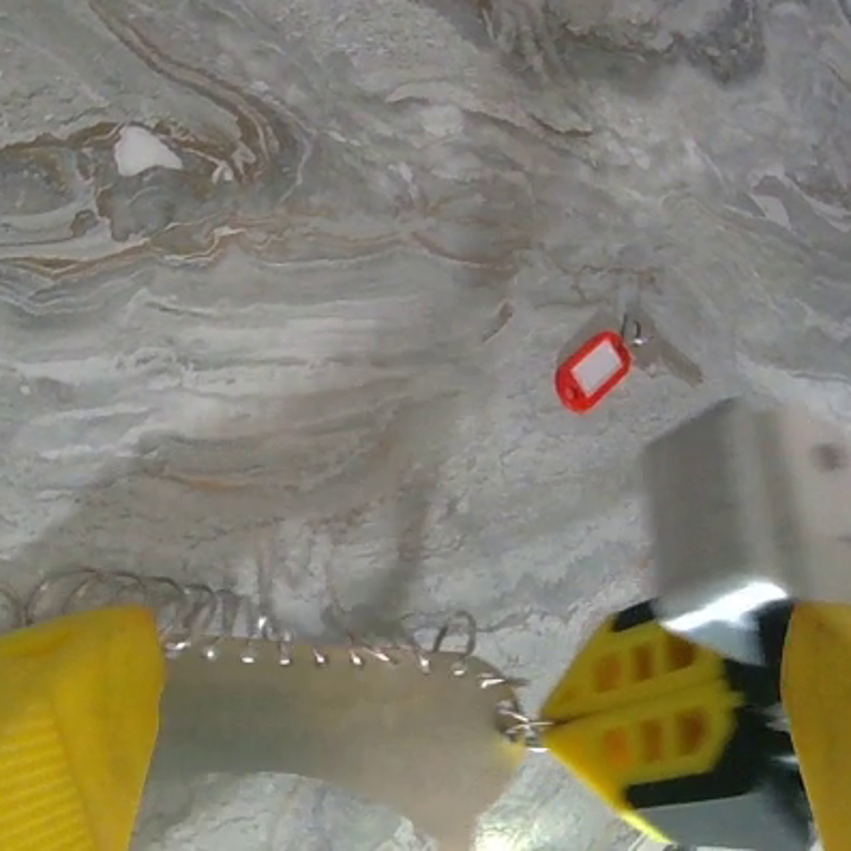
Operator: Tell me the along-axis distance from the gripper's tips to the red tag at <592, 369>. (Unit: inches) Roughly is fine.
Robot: roughly 10 in
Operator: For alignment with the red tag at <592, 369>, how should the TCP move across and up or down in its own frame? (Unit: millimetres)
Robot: right 54 mm / down 98 mm
